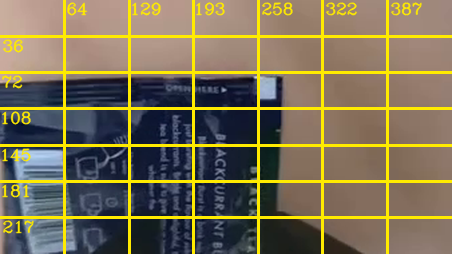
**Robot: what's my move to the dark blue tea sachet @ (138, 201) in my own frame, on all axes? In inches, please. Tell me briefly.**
I'd say 0.8 inches left, 0.5 inches up and 0.4 inches back.

